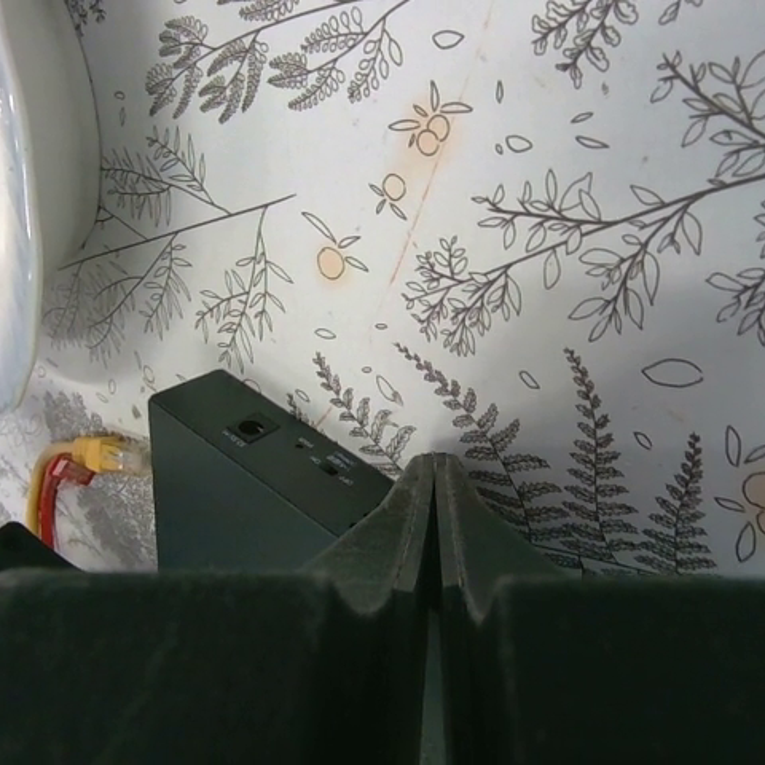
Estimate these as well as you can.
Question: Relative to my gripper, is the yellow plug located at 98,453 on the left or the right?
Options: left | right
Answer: left

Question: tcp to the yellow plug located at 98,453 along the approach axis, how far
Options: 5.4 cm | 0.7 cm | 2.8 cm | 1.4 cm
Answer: 5.4 cm

